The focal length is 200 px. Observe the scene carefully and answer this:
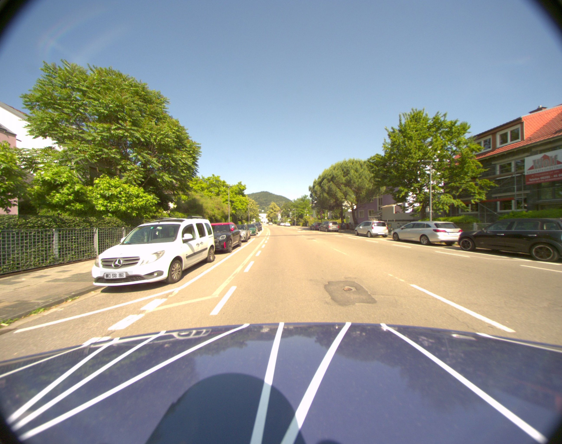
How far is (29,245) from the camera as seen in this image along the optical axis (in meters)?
6.21

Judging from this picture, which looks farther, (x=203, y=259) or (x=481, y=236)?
(x=481, y=236)

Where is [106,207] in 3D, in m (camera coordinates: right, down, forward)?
(-8.04, -0.76, 9.02)

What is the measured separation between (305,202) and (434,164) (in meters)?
53.3

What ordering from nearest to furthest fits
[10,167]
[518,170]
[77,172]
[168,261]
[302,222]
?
[168,261]
[10,167]
[77,172]
[518,170]
[302,222]

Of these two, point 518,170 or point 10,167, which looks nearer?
point 10,167

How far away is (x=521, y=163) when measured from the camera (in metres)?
18.1

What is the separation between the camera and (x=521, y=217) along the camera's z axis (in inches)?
449

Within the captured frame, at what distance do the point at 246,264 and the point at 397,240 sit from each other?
11903 mm

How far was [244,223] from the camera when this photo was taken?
5829 centimetres

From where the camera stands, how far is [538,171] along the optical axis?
14039mm

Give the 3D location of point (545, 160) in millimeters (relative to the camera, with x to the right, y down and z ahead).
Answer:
(18207, -4424, 13647)

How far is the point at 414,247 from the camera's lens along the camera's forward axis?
11698mm

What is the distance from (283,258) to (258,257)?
4.58 ft

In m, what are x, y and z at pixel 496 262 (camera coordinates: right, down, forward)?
(8.12, 1.46, 7.47)

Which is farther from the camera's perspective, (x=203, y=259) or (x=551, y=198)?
(x=551, y=198)

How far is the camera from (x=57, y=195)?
23.4 ft

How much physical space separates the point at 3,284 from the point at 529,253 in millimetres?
16985

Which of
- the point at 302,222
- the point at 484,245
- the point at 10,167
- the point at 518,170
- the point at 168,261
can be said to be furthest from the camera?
the point at 302,222

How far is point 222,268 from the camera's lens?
745 centimetres

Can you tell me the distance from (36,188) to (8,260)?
265 cm

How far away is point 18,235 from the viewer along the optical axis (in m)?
5.90

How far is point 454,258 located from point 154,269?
10869mm
